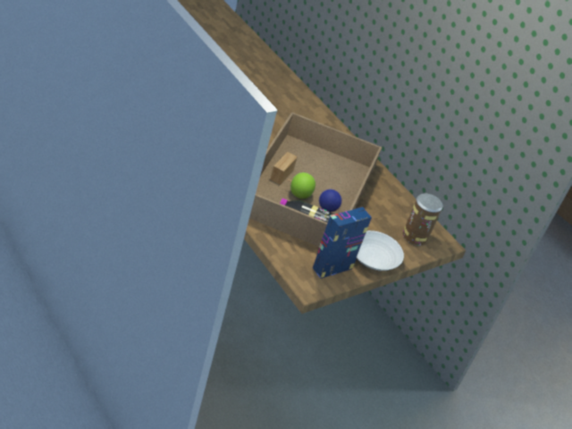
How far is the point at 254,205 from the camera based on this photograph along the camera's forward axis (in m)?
2.134

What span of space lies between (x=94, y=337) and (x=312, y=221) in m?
0.752

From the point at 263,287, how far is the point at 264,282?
0.023 metres

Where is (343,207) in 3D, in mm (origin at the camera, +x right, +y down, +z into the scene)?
(146, -17, 2268)

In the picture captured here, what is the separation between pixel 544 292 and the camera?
332.9 centimetres

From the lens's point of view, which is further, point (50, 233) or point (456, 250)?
point (50, 233)

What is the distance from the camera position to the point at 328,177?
2.347 meters

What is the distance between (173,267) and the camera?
1910mm

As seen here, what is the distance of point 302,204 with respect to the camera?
2.158 metres

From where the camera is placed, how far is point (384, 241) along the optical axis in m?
2.183

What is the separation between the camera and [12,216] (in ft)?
9.336

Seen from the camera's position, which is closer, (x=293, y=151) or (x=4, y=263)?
(x=293, y=151)

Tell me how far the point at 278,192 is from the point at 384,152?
725mm

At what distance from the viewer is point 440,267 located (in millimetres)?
2784

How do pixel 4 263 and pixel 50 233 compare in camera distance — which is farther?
pixel 4 263

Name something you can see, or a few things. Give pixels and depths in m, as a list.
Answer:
- ball [330,200]: 2.157 m
- can [422,219]: 2.165 m

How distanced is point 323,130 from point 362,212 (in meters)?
0.458

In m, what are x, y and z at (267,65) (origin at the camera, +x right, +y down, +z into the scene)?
(-0.055, -0.449, 2.696)
